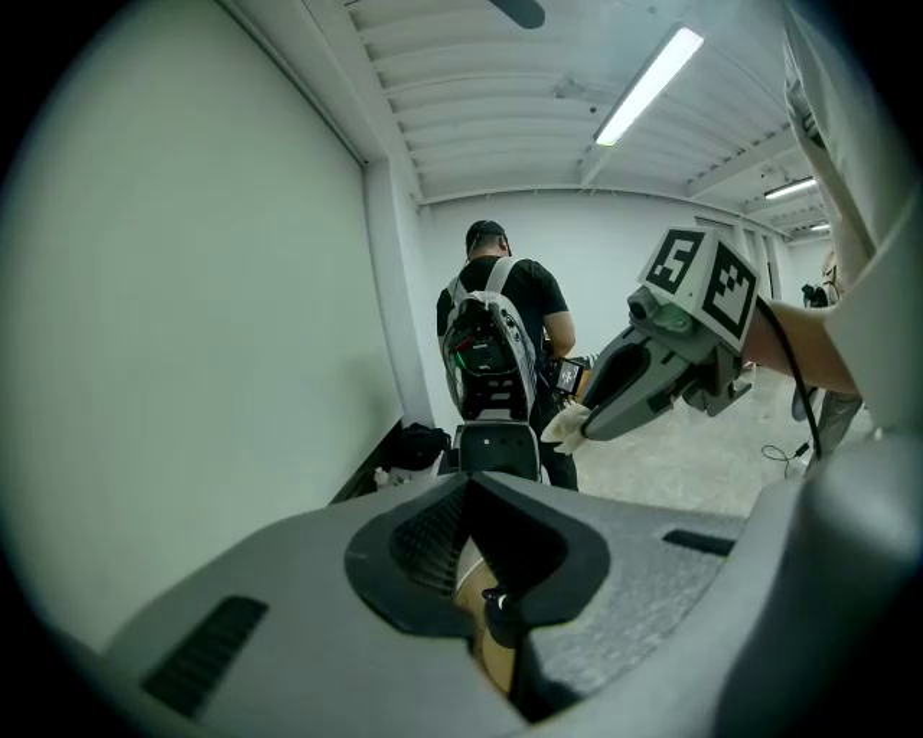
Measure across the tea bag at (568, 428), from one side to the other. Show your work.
Real size ≈ 3.5 cm
Opposite edges: (555, 415), (582, 442)
Size in the image = sqrt((582 - 555)^2 + (442 - 415)^2) = 38 px
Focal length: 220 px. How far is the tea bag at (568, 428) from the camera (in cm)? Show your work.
Distance from the camera = focal length * real size / size in the image = 220 * 3.5 / 38 = 20.3 cm
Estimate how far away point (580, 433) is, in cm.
18.2
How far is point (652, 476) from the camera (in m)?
1.257
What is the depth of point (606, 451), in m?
1.665
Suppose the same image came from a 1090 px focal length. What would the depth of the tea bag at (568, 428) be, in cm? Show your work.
Distance from the camera = focal length * real size / size in the image = 1090 * 3.5 / 38 = 100.4 cm
